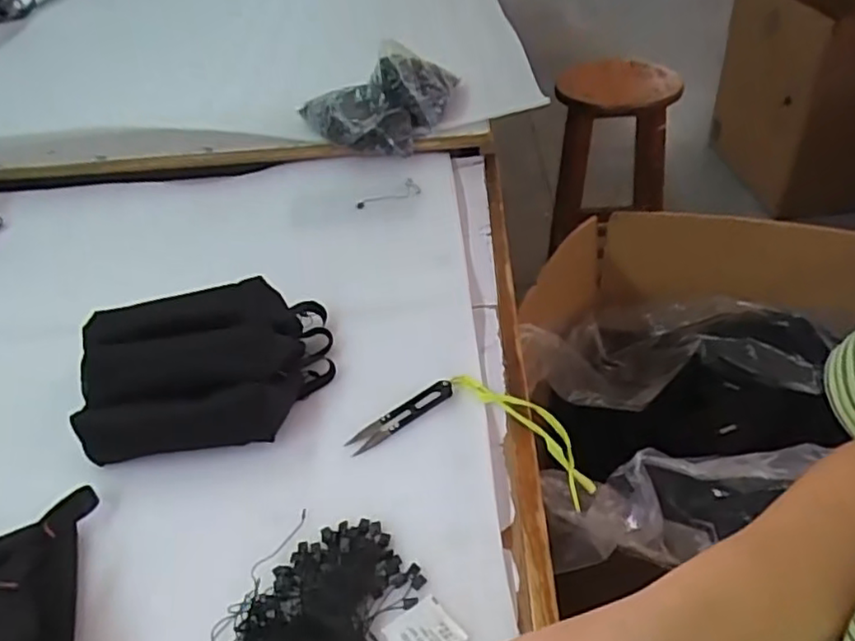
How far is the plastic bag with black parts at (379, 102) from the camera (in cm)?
90.8
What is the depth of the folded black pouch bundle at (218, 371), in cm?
57.6
